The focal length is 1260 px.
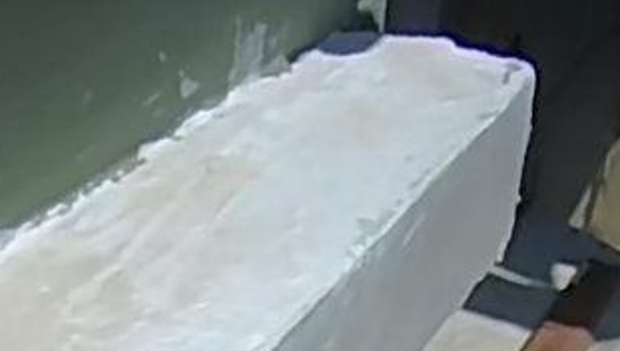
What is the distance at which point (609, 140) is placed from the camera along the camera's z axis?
289.7 centimetres

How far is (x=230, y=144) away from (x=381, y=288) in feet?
0.249

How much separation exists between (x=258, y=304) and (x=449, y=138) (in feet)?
0.437

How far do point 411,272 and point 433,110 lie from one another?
0.247 ft

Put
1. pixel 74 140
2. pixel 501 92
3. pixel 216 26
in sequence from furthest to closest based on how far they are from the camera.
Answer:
pixel 501 92, pixel 216 26, pixel 74 140

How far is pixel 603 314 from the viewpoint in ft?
4.358

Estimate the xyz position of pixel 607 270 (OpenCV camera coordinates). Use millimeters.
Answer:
(341, 108, 1424)

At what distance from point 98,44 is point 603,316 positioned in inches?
40.79

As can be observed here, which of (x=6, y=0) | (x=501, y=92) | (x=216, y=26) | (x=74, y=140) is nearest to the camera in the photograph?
(x=6, y=0)

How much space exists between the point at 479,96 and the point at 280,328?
18.2 centimetres

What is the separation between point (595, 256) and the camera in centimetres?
145.9

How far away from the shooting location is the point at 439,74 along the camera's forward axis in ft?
1.623

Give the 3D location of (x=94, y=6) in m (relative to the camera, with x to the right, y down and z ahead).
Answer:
(-0.062, -0.049, 0.373)

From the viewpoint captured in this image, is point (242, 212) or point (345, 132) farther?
point (345, 132)

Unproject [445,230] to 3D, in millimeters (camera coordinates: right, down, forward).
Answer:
(48, 19, 445)

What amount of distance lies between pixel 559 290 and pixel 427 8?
806 mm

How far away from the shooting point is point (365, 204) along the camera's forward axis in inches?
15.43

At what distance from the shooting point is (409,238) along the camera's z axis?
1.313 ft

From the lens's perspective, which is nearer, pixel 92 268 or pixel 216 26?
pixel 92 268

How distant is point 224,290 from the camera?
0.341m

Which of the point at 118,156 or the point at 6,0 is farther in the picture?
the point at 118,156

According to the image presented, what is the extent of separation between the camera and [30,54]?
0.351 metres

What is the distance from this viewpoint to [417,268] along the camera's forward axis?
1.366ft
